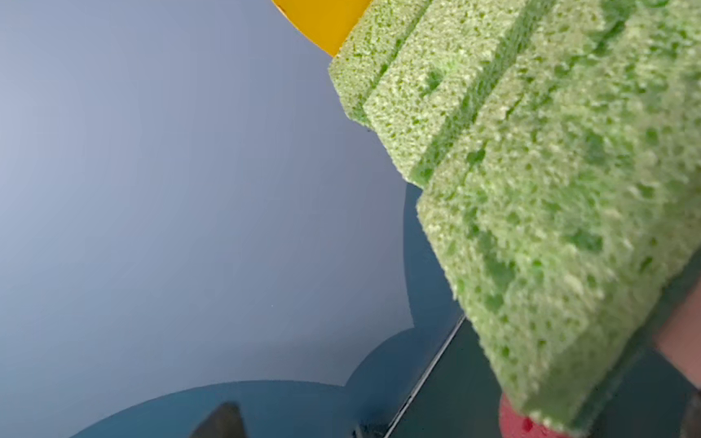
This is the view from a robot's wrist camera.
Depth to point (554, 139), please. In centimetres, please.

Approximately 11.9 cm.

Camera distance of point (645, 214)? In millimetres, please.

Approximately 92 mm.

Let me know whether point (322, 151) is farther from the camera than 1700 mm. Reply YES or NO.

NO.

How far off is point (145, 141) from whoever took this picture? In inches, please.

Approximately 27.4 in.

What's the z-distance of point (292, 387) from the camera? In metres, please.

Approximately 0.878 m.

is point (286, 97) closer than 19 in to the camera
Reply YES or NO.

NO.

